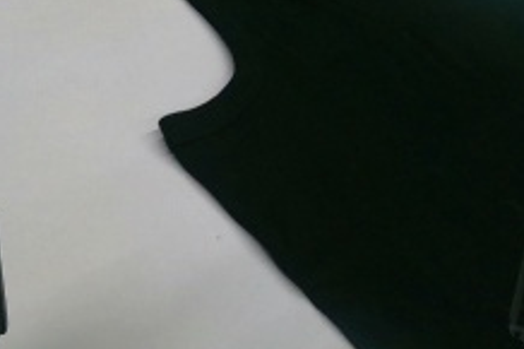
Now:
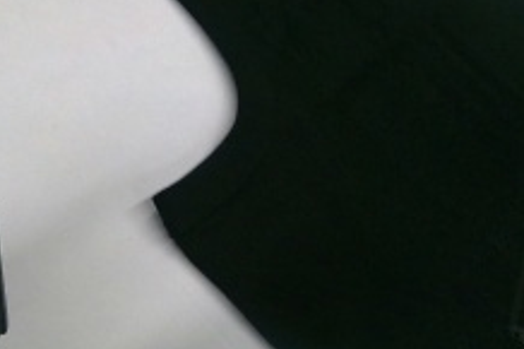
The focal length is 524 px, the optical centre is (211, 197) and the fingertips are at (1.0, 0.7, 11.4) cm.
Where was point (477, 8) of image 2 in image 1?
[447, 19]
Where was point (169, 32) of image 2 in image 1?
[187, 29]
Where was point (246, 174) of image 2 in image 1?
[234, 113]
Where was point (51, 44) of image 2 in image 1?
[97, 35]
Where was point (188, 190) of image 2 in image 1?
[187, 118]
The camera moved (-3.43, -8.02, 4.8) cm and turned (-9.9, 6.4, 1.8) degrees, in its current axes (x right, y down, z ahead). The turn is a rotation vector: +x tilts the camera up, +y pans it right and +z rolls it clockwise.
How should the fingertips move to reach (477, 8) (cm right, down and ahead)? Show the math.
In image 1: (447, 19)
Lens distortion: small
Without the rotation = (447, 19) rotated by (9.9, -6.4, -1.8) degrees = (388, -86)
Disparity in y = -86 - 8 = -94 px
Pixels from centre = -86 - 197 = -283 px
Depth = (focal length × move down - pixels from centre × move ahead) / disparity = (524 × (-8.02) - (-283) × 4.8) / (-94) = (-4202.48 - (-1358.4)) / (-94) = -2844.08 / (-94) = 30.3 cm
Right of the camera ≈ 15.6 cm
Down from the camera ≈ -11.0 cm
From the fingertips = (right, down, depth) - fingertips = (15.6, -11.0, 30.3) - (1.0, 0.7, 11.4) = (14.6, -11.7, 18.9) cm
Would closing now pinch that exact spot? no
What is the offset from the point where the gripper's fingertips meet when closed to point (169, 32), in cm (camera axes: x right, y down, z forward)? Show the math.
In image 1: (187, 29)
Lens distortion: small
Without the rotation = (187, 29) rotated by (9.9, -6.4, -1.8) degrees = (116, -79)
Disparity in y = -79 - 32 = -111 px
Pixels from centre = -79 - 197 = -276 px
Depth = (focal length × move down - pixels from centre × move ahead) / disparity = (524 × (-8.02) - (-276) × 4.8) / (-111) = (-4202.48 - (-1324.8)) / (-111) = -2877.68 / (-111) = 25.9 cm
Right of the camera = (x - centre x) × depth / focal length = (169 - 211) × 25.9 / 524 = -2.1 cm
Down from the camera = (y - centre y) × depth / focal length = (32 - 197) × 25.9 / 524 = -8.2 cm
From the fingertips = (right, down, depth) - fingertips = (-2.1, -8.2, 25.9) - (1.0, 0.7, 11.4) = (-3.1, -8.9, 14.5) cm
Would closing now pinch that exact spot? no
